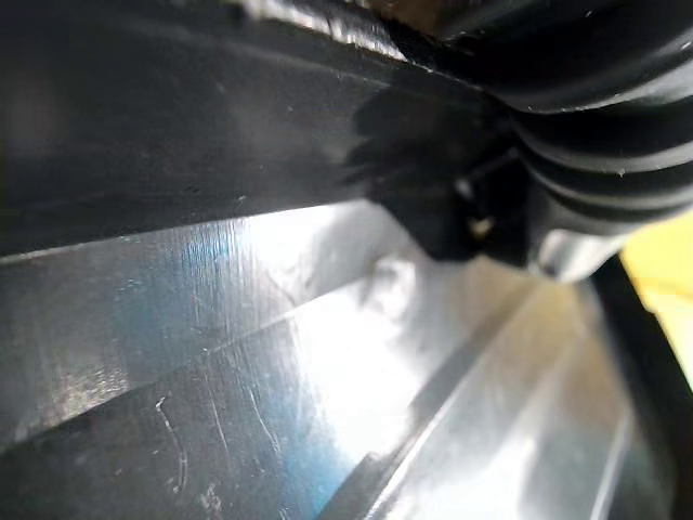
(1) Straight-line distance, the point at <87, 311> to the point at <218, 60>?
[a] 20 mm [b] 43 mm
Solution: b
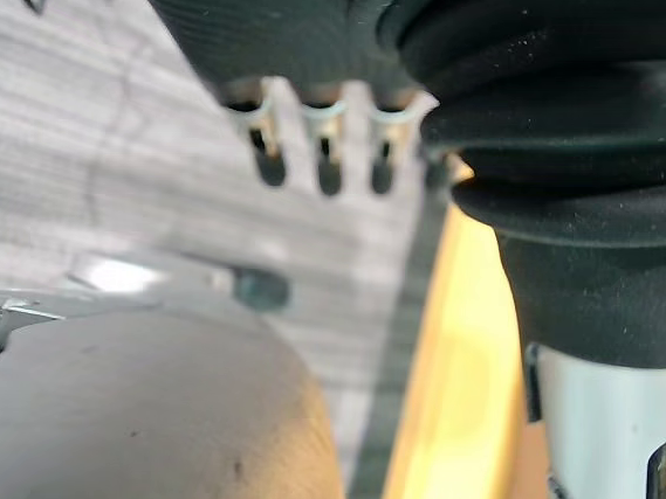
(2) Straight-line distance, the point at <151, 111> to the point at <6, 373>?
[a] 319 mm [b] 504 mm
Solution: b
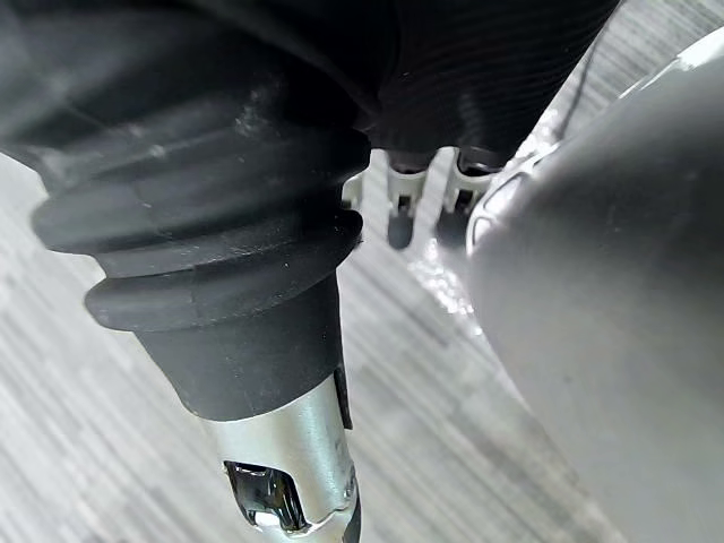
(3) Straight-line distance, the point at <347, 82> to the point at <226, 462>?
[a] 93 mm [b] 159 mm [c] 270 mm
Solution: a
